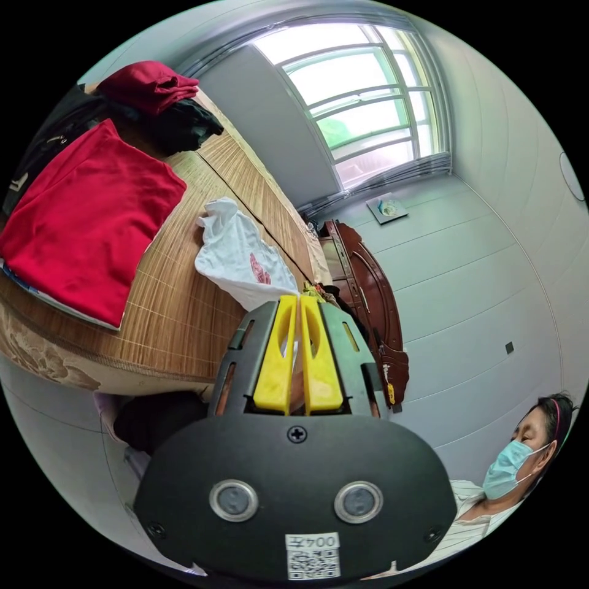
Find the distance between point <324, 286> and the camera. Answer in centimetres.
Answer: 162.7 centimetres from the camera.
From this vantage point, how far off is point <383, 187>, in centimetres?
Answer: I'd say 245.7 centimetres.
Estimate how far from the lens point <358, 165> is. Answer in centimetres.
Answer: The camera is 229.9 centimetres from point <358, 165>.
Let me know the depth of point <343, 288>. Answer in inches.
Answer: Roughly 78.2 inches from the viewpoint.
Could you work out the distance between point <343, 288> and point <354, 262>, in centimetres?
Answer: Around 50.5 centimetres.
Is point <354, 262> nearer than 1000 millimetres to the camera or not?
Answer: no
